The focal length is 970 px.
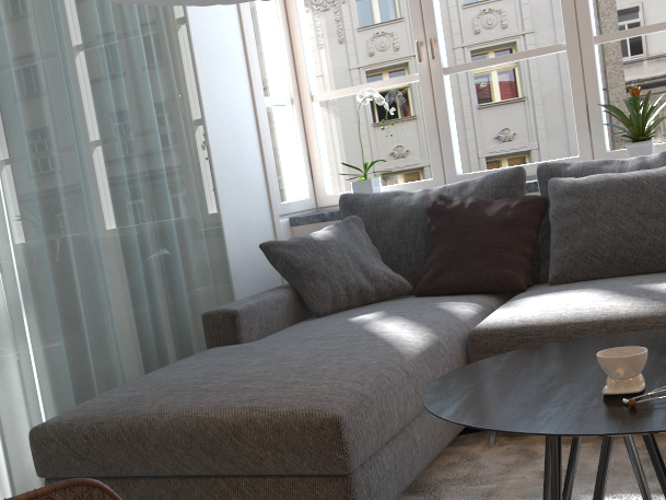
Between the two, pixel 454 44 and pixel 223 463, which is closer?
pixel 223 463

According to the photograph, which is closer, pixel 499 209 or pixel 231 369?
pixel 231 369

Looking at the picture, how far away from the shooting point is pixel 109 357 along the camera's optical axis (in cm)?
330

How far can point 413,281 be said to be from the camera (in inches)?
156

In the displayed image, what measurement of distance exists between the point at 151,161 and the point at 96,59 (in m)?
0.43

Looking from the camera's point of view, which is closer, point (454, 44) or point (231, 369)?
point (231, 369)

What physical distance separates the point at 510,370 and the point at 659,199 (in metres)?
1.66

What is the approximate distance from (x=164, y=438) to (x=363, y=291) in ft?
4.95

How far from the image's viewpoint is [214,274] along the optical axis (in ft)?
13.1

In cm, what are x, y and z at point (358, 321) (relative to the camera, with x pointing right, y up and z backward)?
(9, -25, -342)

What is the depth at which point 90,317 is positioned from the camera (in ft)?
10.6

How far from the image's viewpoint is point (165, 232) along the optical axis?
146 inches

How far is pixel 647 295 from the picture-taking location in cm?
306

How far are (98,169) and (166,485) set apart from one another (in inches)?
52.2

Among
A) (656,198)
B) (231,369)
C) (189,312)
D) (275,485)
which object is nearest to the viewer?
(275,485)

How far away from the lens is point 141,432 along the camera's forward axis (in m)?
2.47

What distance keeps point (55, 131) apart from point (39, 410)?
3.01 ft

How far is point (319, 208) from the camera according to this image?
16.3 ft

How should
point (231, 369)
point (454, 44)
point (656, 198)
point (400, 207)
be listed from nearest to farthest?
point (231, 369), point (656, 198), point (400, 207), point (454, 44)

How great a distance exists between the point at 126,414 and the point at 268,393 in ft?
1.31

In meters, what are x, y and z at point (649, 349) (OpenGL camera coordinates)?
(0.68, -0.22, -2.11)

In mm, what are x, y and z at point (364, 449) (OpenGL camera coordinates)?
(77, -482, -2318)

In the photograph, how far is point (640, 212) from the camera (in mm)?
3526
